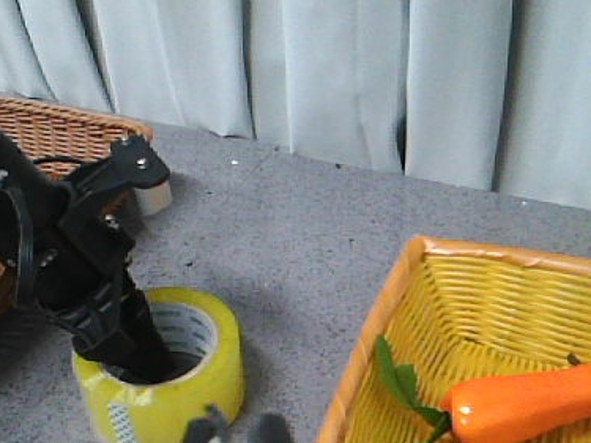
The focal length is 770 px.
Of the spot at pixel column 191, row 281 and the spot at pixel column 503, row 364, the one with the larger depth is the spot at pixel column 191, row 281.
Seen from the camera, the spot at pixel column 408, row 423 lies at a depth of 46.4 centimeters.
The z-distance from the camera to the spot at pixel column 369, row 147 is 71.4 centimeters.
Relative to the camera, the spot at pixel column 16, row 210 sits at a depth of 40.6 centimeters.
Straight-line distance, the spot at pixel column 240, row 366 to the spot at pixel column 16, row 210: 17.7 centimeters.
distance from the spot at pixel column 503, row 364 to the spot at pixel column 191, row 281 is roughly 24.5 centimeters
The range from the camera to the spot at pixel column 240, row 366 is 49.6 centimeters.
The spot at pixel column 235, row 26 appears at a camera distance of 72.5 centimeters.
